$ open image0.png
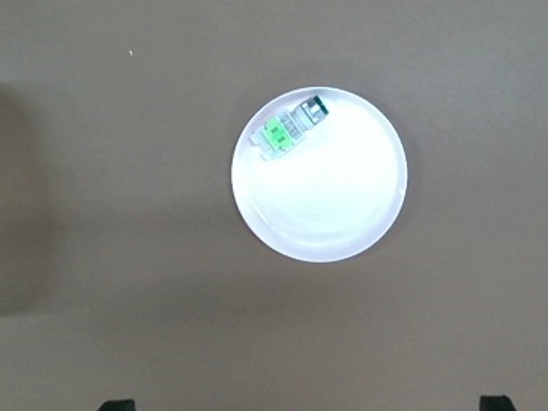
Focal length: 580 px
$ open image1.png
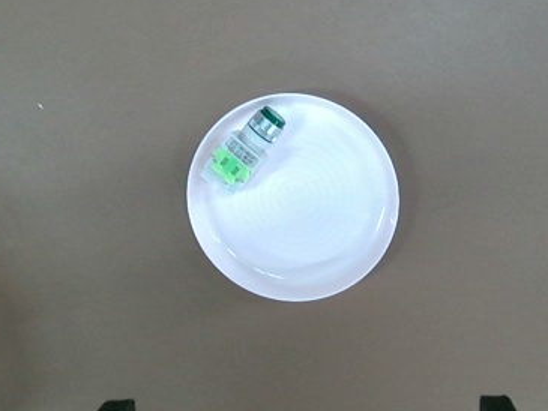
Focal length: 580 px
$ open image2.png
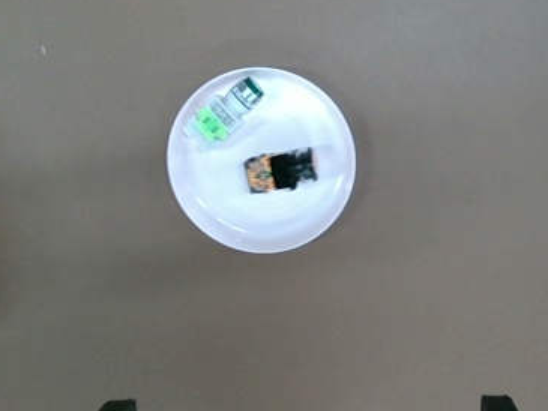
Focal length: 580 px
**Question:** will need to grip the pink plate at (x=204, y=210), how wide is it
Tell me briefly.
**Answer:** Somewhere near 18.6 cm.

